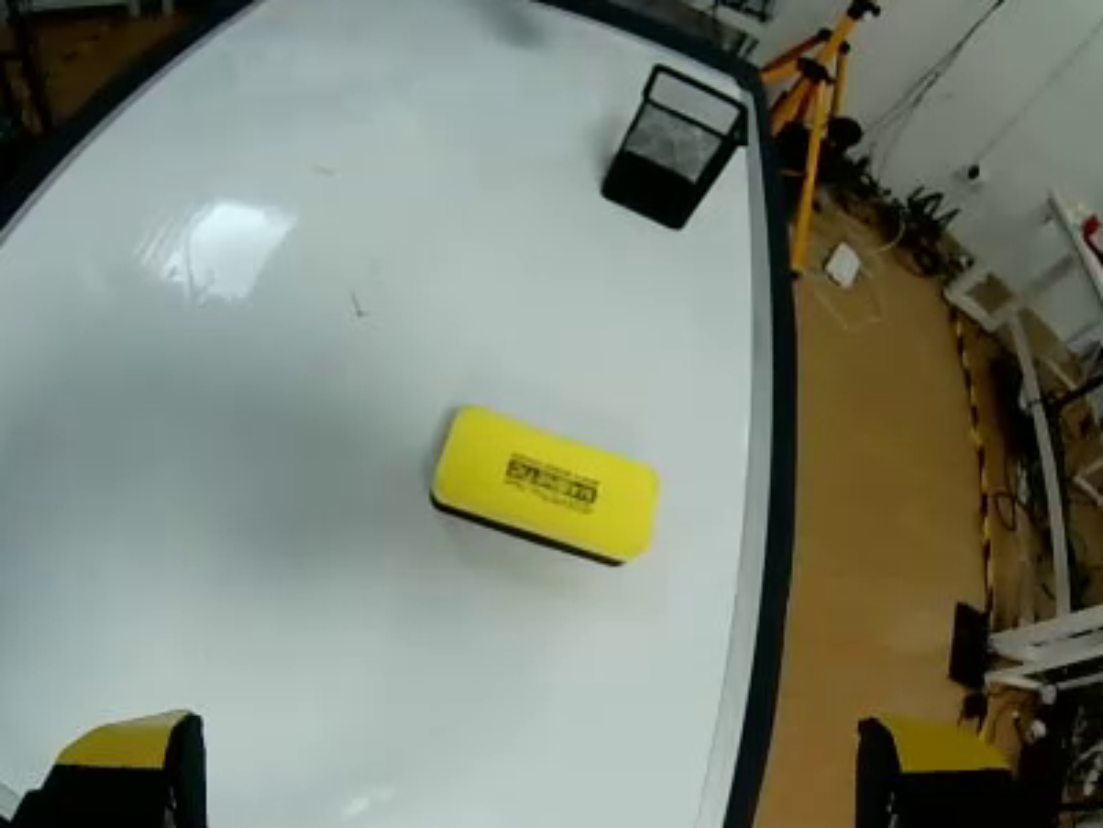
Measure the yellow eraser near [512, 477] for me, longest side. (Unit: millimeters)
109
